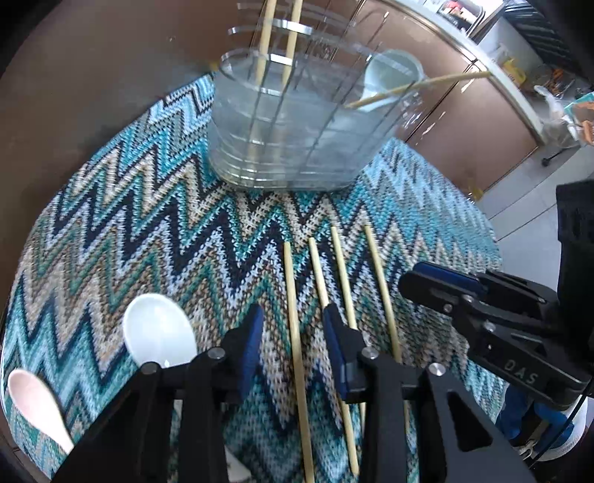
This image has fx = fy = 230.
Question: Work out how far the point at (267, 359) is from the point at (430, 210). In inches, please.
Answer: 10.5

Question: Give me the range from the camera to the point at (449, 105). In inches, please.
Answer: 23.3

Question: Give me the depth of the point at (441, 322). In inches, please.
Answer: 7.6

